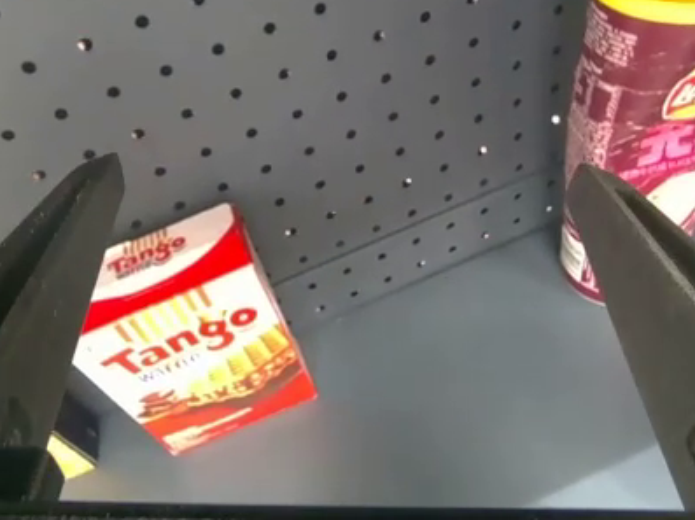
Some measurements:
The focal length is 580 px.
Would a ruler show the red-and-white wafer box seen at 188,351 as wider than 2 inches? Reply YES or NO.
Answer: YES.
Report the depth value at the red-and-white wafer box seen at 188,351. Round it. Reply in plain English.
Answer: From the lens, the red-and-white wafer box seen at 188,351 is about 29 centimetres away.
